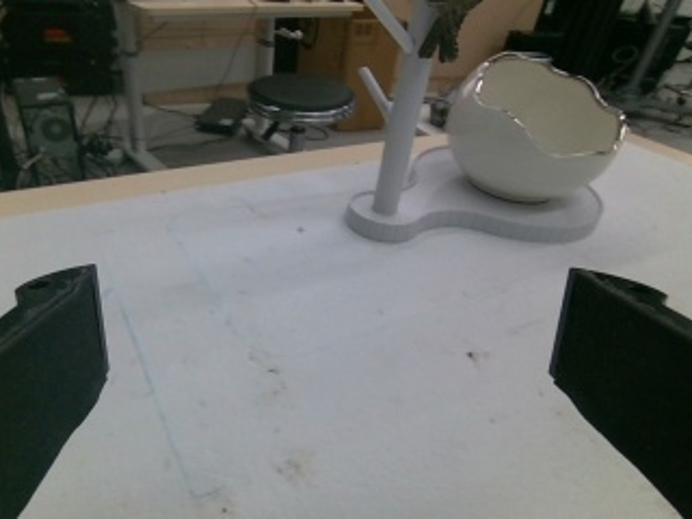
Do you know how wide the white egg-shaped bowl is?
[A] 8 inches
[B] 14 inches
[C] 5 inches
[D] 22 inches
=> [C] 5 inches
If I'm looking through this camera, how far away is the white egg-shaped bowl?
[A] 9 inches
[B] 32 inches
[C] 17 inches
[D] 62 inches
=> [C] 17 inches
